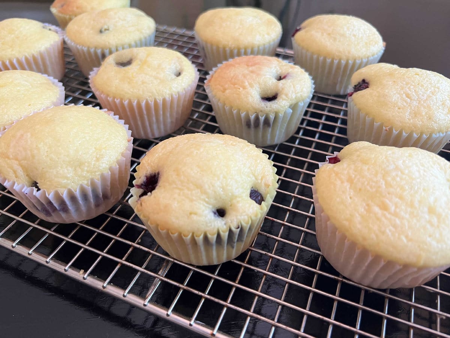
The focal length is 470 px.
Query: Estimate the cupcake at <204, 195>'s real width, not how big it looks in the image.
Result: ~71 millimeters
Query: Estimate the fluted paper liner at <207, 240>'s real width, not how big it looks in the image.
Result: ~59 millimeters
